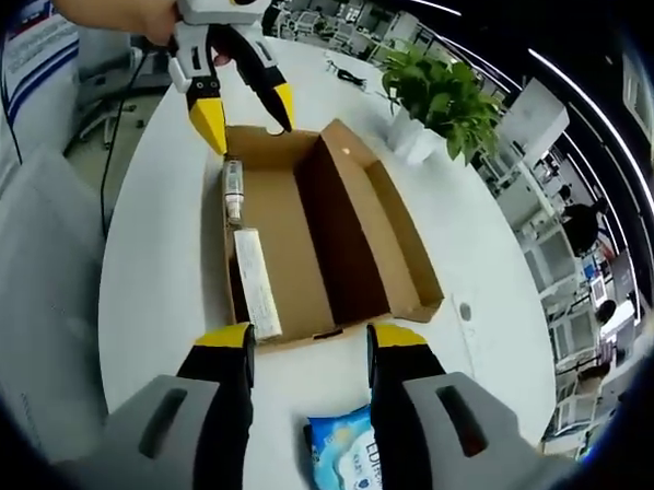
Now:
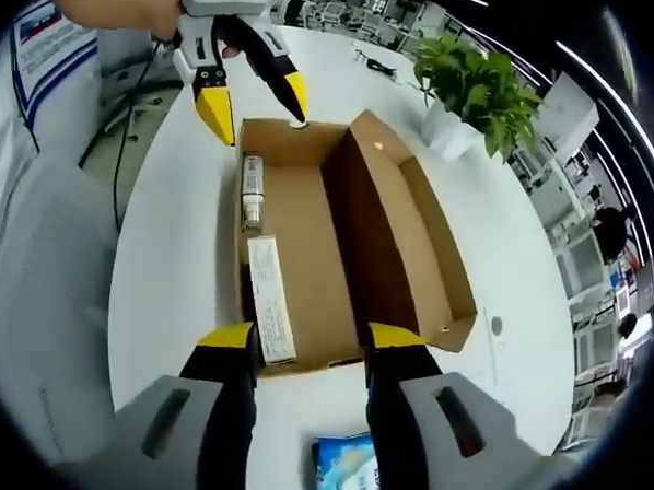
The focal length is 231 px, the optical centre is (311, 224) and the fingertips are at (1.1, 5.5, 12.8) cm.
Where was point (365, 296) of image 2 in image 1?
[338, 282]
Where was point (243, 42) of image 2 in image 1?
[234, 50]
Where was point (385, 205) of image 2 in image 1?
[354, 203]
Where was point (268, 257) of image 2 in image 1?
[253, 247]
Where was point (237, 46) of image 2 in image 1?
[228, 54]
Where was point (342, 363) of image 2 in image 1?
[324, 336]
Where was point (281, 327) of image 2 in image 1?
[267, 308]
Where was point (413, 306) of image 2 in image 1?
[384, 291]
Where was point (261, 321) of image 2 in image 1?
[250, 304]
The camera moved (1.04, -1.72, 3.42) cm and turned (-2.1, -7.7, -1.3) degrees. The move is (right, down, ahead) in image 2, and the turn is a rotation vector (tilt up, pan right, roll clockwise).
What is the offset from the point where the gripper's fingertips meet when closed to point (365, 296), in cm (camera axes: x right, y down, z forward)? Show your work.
Same point in image 1: (338, 282)
Lens distortion: too large to triangulate
Depth: about 26.1 cm
Right of the camera: about 6.5 cm
Down from the camera: about 8.6 cm
From the fingertips = (right, down, depth) - fingertips = (6.5, 8.6, 26.1) - (1.1, 5.5, 12.8) = (5.4, 3.1, 13.3) cm
Between the fingers? no
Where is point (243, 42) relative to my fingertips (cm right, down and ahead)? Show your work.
Same point in image 1: (234, 50)
Lens distortion: too large to triangulate
Depth: about 17.2 cm
Right of the camera: about -6.9 cm
Down from the camera: about -18.5 cm
From the fingertips = (right, down, depth) - fingertips = (-6.9, -18.5, 17.2) - (1.1, 5.5, 12.8) = (-8.0, -24.0, 4.4) cm
Between the fingers? no
